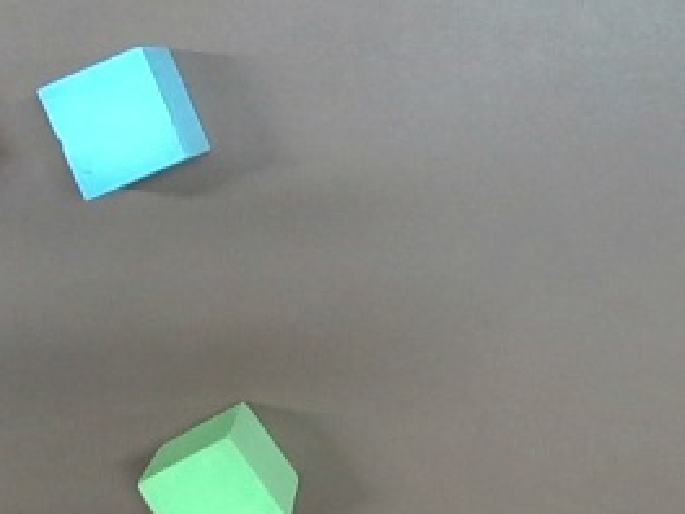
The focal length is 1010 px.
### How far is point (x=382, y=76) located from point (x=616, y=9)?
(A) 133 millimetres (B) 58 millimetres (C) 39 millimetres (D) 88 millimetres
(A)

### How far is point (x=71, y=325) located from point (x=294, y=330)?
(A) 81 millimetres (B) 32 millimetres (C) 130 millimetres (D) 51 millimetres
(C)

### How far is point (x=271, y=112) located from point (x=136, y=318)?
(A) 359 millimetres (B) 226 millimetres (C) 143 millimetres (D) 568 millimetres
(C)

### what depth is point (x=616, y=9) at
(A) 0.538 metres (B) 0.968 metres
(A)

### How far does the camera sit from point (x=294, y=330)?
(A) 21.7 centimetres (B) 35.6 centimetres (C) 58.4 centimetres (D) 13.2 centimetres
(C)

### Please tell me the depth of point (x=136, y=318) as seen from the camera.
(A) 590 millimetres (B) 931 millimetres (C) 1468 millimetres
(A)

